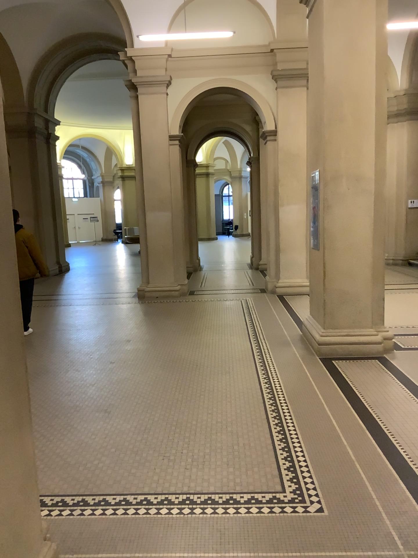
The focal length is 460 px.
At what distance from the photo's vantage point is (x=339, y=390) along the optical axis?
4133 mm

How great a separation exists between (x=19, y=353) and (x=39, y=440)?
1.90 m

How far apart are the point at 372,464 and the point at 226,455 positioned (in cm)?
94

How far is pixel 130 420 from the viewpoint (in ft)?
12.1

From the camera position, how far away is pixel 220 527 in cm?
241

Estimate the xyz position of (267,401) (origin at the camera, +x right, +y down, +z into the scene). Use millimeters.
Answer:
(512, 1098, 3969)

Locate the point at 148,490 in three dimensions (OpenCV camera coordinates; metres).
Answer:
(-0.36, 1.29, 2.74)

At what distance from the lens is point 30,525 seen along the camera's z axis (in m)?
1.86

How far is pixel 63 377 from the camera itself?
468 cm

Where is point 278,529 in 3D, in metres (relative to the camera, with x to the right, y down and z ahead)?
(0.36, 1.32, 2.38)

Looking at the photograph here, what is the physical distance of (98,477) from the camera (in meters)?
2.89

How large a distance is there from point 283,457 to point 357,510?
0.64 m

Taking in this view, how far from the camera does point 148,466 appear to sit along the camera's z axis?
9.86ft

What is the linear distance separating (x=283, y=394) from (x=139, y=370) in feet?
5.17

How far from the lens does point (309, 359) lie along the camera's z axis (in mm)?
4949

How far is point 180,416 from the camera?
12.3 feet
